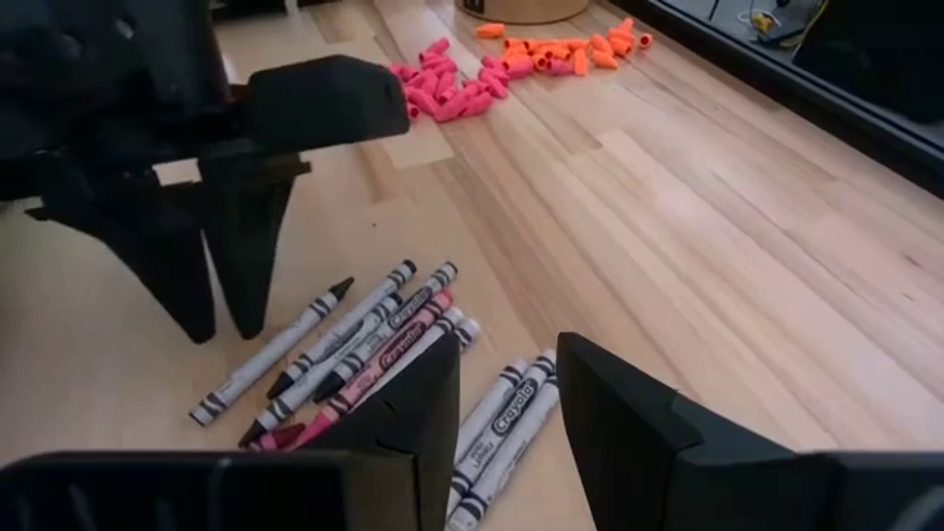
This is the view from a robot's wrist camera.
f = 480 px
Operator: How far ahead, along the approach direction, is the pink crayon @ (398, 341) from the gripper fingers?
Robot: 9.5 cm.
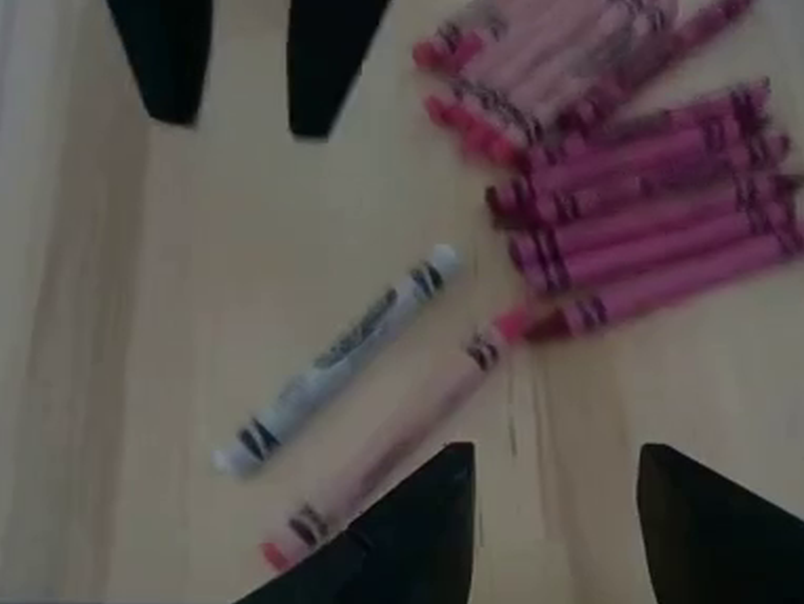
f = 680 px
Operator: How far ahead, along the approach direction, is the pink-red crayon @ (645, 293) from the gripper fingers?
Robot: 8.3 cm.
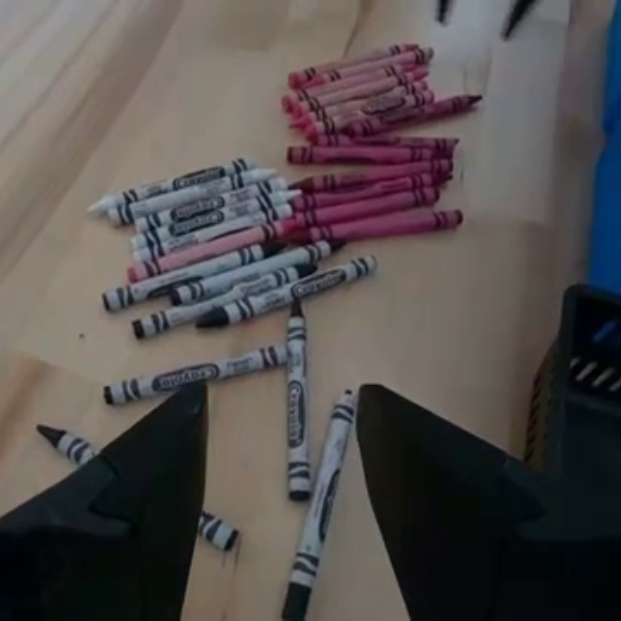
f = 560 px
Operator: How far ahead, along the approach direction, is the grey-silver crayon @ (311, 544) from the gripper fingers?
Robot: 6.8 cm.
